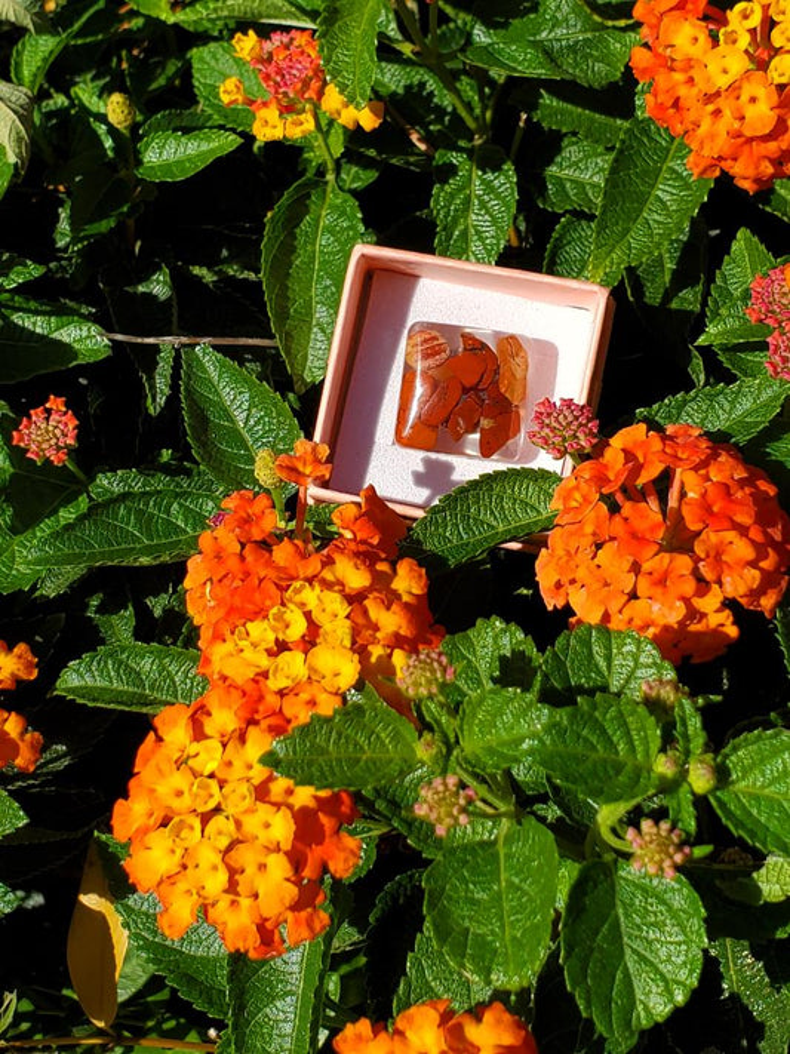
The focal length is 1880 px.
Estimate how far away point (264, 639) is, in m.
0.31
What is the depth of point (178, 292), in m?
0.41
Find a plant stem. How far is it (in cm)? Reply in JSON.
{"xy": [325, 147], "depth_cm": 37.5}
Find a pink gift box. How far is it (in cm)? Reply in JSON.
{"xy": [451, 310], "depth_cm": 37.8}
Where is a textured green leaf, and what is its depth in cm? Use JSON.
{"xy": [307, 272], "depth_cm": 37.8}
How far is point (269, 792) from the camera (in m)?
0.30
